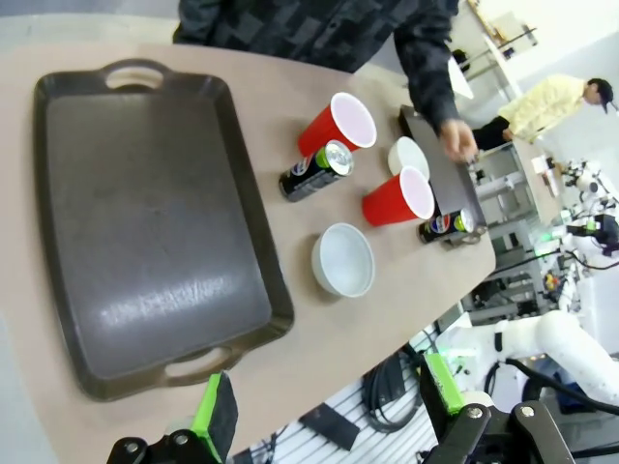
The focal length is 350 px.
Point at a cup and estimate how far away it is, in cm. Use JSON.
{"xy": [344, 121], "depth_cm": 52.1}
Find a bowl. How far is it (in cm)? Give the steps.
Location: (342, 256)
Endpoints: (343, 223), (343, 296)
Size in the image = 296 - 223 = 73 px
Actual size ≈ 11.1 cm
Distance = focal length * actual size / size in the image = 350 * 11.1 / 73 = 53.2 cm
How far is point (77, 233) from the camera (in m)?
0.33
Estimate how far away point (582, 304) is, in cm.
179.9
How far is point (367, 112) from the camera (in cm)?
55.9
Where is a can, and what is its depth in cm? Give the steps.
Location: (332, 163)
Endpoints: (308, 156), (323, 186)
Size in the image = sqrt((323 - 308)^2 + (186 - 156)^2) = 34 px
Actual size ≈ 4.7 cm
Distance = focal length * actual size / size in the image = 350 * 4.7 / 34 = 48.4 cm
